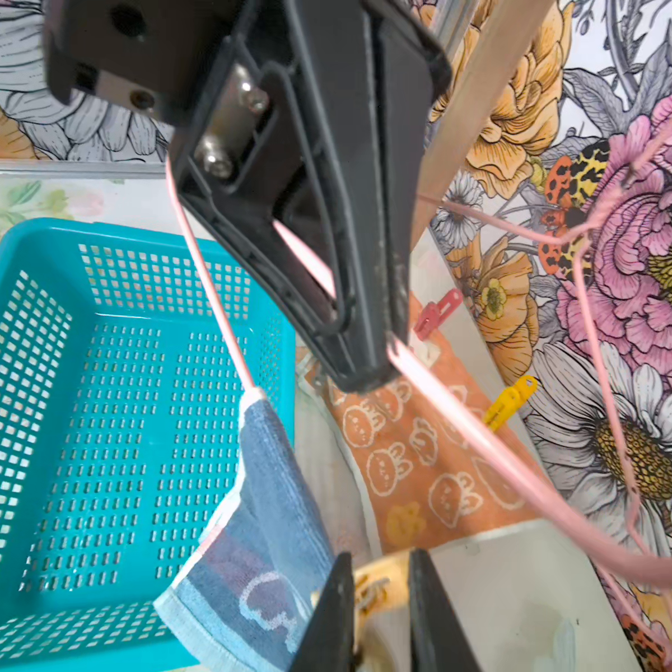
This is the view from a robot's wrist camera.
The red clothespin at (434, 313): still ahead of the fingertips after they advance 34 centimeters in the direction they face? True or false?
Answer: false
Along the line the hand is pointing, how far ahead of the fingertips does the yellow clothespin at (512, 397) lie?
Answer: 15.2 centimeters
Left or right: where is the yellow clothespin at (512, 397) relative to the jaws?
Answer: right
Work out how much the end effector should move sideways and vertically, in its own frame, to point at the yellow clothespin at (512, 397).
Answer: right 8.6 centimeters / down 5.1 centimeters
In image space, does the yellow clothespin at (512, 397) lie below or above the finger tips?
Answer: above
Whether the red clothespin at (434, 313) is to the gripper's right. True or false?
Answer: true
